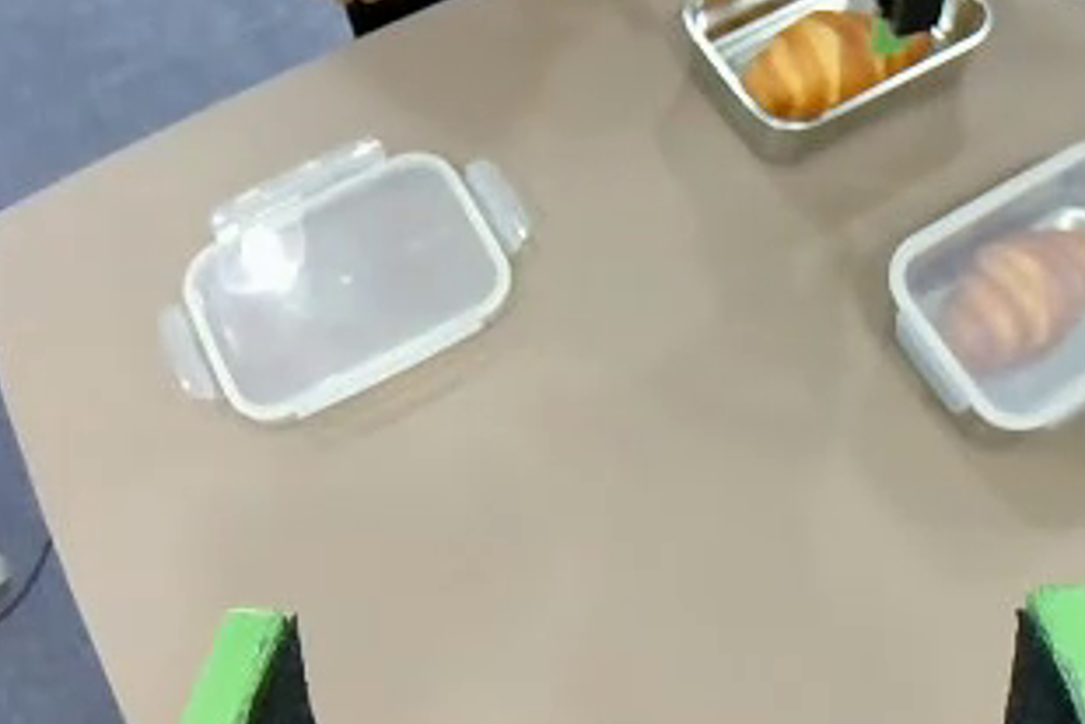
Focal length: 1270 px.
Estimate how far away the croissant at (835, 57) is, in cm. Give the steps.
Physical size ≈ 6.2 cm
Edges: (813, 12), (855, 97)
Size in pixels = √((855 - 813)² + (97 - 12)²) = 95 px
Distance = focal length × physical size / size in pixels = 1270 × 6.2 / 95 = 82.9 cm
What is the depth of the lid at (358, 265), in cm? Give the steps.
Physical size ≈ 23.4 cm
Edges: (171, 359), (509, 190)
Size in pixels = √((509 - 171)² + (359 - 190)²) = 378 px
Distance = focal length × physical size / size in pixels = 1270 × 23.4 / 378 = 78.6 cm
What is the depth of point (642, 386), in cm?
74.0
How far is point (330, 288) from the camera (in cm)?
75.4
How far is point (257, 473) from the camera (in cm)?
70.6
